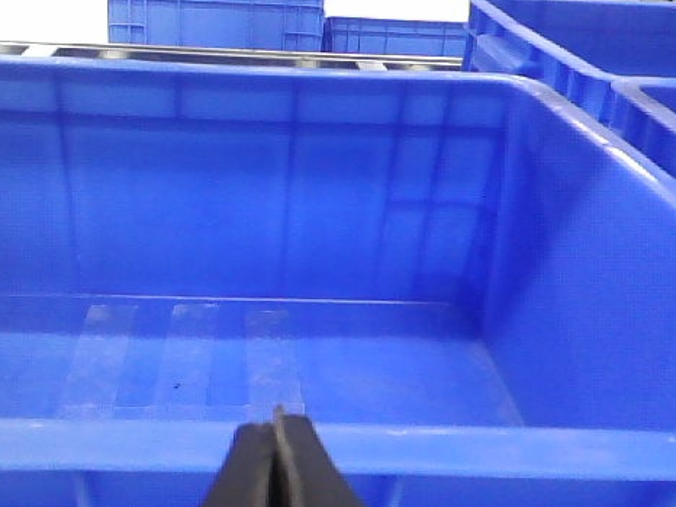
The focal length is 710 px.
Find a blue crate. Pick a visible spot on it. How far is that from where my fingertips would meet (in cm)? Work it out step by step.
Where the fingertips would meet: at (279, 474), depth ≈ 11.7 cm
Blue crate: at (147, 12), depth ≈ 141.7 cm
Forward = object depth - fingertip depth = 141.7 - 11.7 = 130.0 cm
Right of the fingertips ≈ -22.7 cm
Down from the fingertips ≈ -55.6 cm
Straight-line distance = √(forward² + right² + down²) = √(130.0² + (-22.7)² + (-55.6)²) = 143.2 cm
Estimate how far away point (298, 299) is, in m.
0.499
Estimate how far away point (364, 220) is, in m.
0.469
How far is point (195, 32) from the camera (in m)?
1.436
